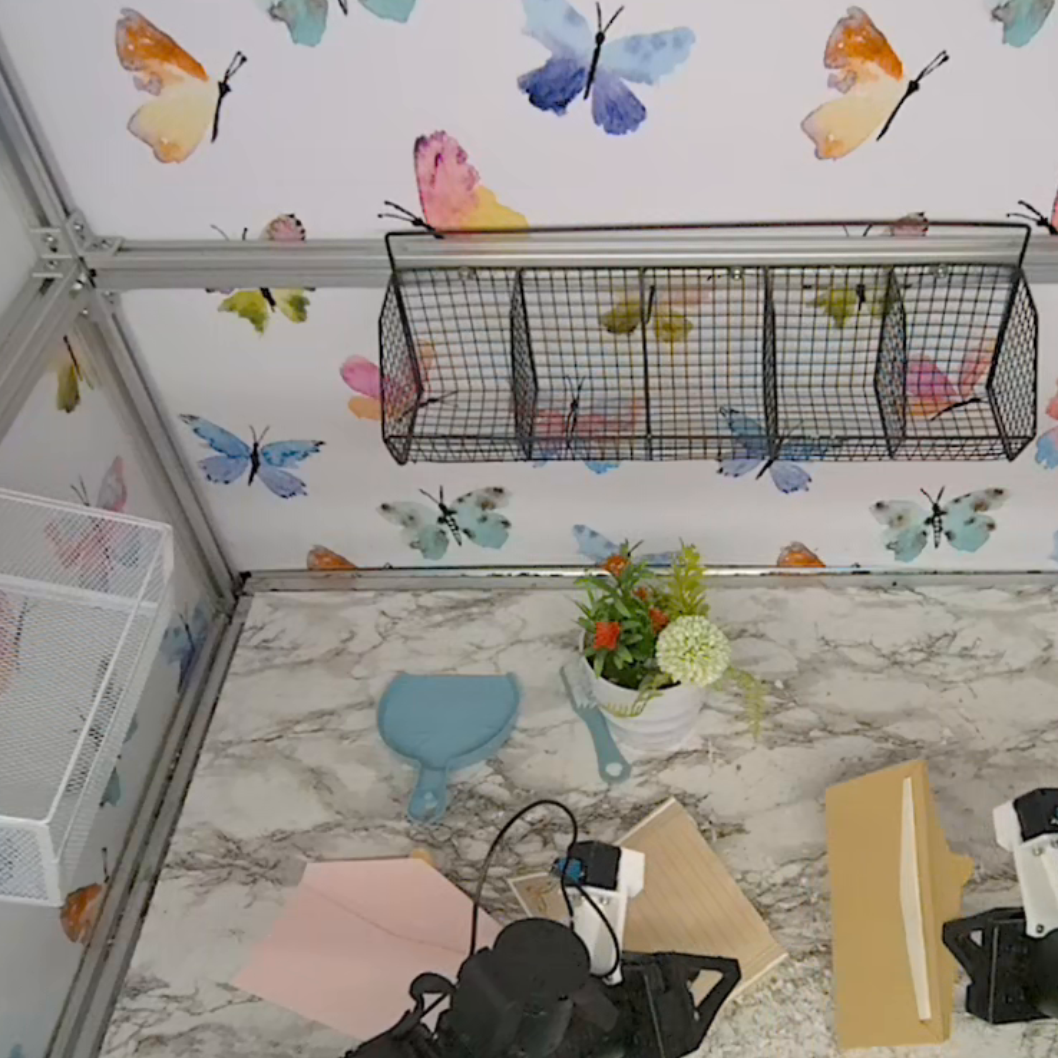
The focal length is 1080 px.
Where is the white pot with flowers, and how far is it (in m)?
(650, 647), 0.969 m
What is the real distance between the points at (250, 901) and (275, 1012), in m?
0.114
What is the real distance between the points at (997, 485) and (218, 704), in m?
0.873
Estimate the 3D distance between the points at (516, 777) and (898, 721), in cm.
39.2
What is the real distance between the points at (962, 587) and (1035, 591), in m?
0.082
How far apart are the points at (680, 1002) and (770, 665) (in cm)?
52.5
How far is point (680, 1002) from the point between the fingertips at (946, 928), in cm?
21.0
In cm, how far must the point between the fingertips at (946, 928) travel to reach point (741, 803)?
30.8
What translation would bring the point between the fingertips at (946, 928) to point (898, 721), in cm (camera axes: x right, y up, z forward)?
2.9, 13.8, 33.0
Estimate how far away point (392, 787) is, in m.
1.062
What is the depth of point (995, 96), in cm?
87.5
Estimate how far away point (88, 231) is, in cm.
94.4
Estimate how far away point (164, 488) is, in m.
1.134
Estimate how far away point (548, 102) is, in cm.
87.8
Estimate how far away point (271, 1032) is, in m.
0.905
